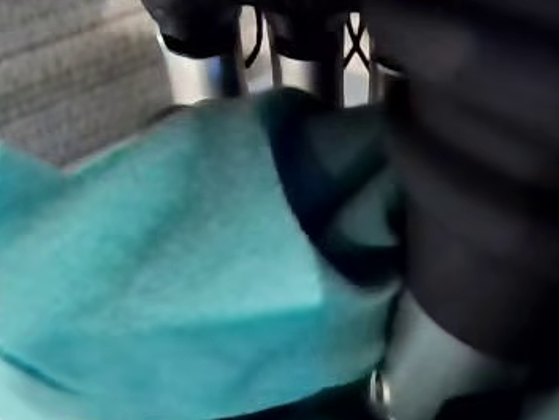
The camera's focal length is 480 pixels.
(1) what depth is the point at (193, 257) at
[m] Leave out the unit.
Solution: 0.073
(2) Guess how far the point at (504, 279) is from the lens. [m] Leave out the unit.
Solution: 0.060
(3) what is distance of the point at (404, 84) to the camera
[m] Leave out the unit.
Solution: 0.066
